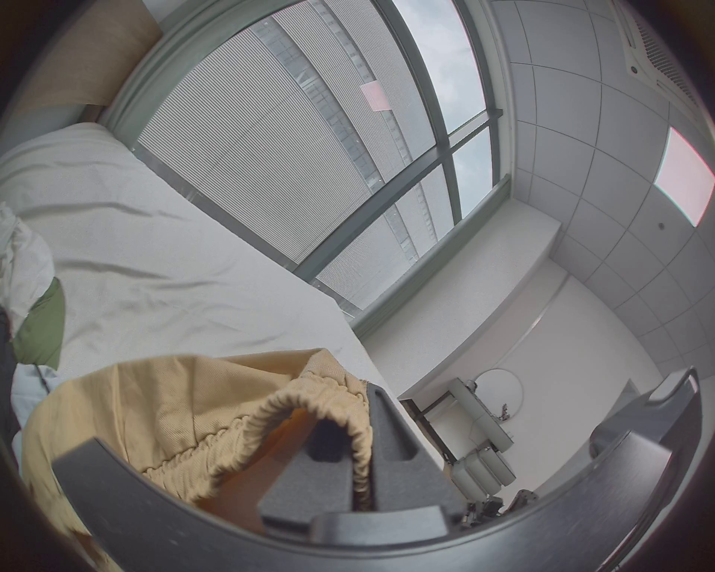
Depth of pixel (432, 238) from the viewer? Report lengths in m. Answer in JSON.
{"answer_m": 1.99}
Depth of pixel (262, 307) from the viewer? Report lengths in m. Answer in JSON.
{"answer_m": 0.68}
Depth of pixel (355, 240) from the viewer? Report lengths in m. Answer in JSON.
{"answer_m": 1.51}
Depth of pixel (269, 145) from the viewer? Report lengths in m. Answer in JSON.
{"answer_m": 0.87}
